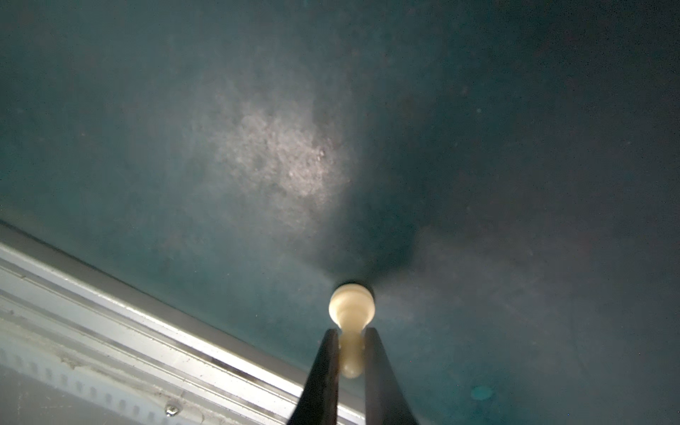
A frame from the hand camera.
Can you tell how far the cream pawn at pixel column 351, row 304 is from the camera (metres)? The cream pawn at pixel column 351, row 304 is at a depth of 0.108 m.
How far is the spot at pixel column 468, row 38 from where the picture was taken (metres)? The spot at pixel column 468, row 38 sits 0.072 m from the camera.
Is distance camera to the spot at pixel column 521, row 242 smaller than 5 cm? no
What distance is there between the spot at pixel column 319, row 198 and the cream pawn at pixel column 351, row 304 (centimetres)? Measured point to point, the spot at pixel column 319, row 198 and the cream pawn at pixel column 351, row 304 are 4.7 cm apart.
